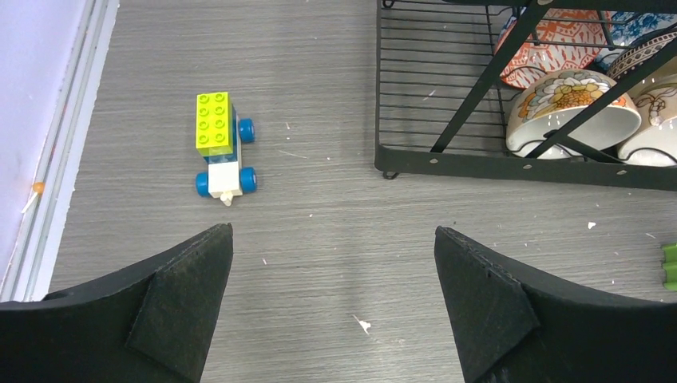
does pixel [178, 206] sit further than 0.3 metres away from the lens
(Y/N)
Y
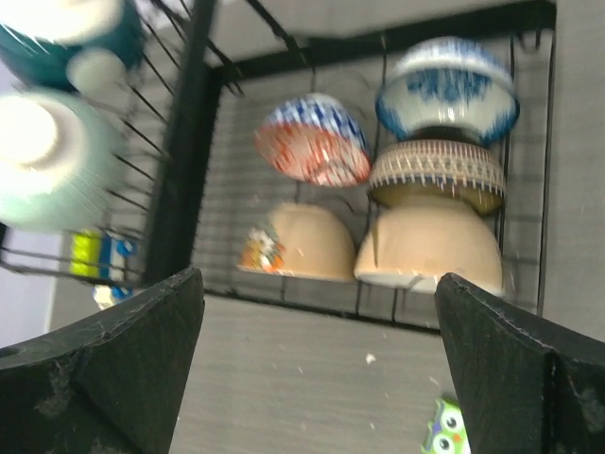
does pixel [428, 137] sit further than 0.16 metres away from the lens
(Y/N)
Y
